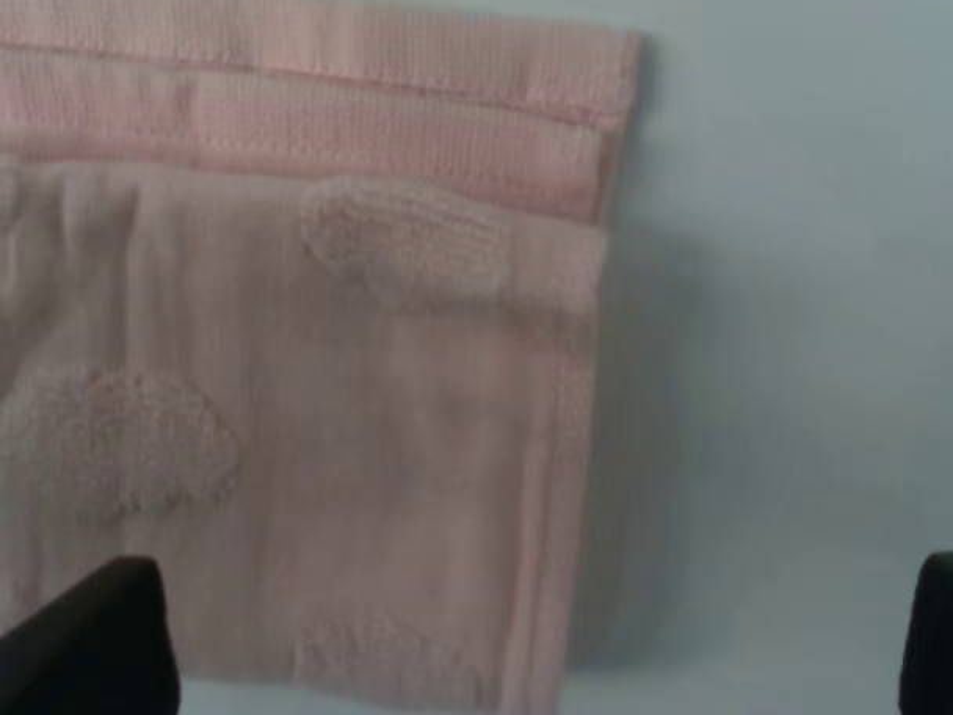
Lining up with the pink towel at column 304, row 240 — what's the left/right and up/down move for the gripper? left: 3.9 centimetres, up: 2.7 centimetres
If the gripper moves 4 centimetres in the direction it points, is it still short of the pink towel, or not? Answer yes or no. yes
